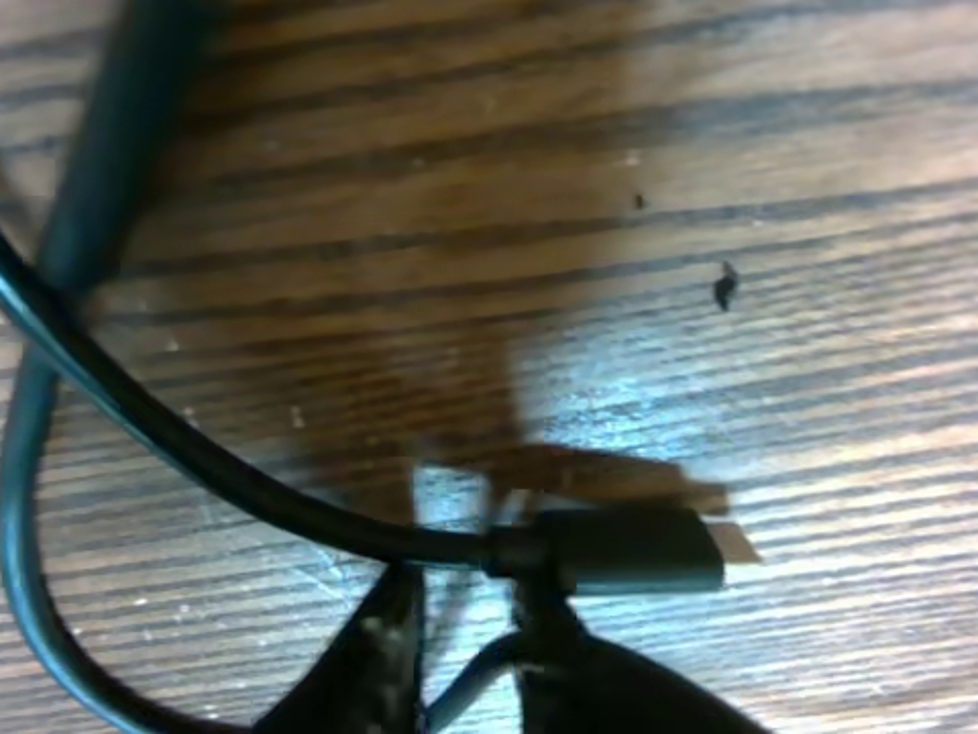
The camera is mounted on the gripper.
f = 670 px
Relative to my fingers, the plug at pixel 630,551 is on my right.
